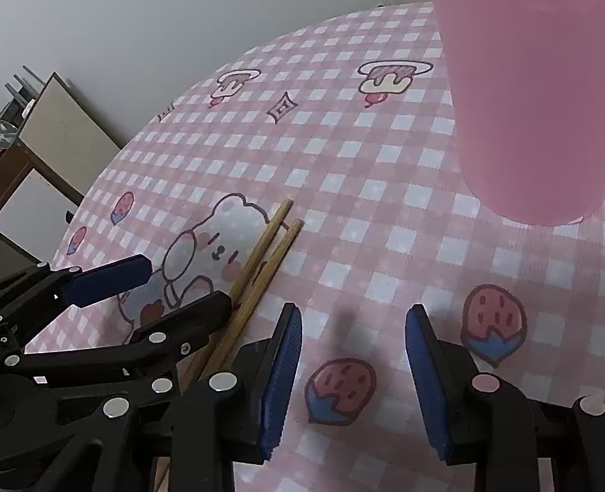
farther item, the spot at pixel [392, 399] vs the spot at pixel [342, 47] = the spot at pixel [342, 47]
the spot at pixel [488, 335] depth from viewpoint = 12 centimeters
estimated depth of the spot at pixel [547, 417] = 6 centimeters
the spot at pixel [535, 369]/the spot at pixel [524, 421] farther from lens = the spot at pixel [535, 369]
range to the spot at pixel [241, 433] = 7 centimeters
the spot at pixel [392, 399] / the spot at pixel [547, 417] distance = 7 centimeters
